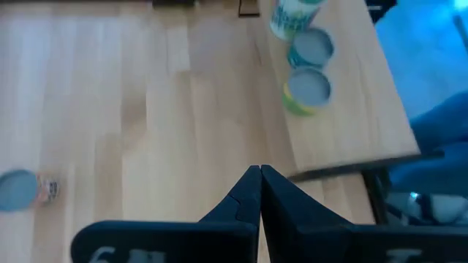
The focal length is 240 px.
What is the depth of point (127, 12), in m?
0.531
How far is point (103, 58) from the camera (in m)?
0.493
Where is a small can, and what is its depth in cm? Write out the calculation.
Position in the image: (28, 188)
Edges: (29, 171), (29, 207)
Apparent size = 207 - 171 = 36 px
Actual size ~ 5.4 cm
Depth = focal length * actual size / apparent size = 240 * 5.4 / 36 = 36.0 cm
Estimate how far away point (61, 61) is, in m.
0.481
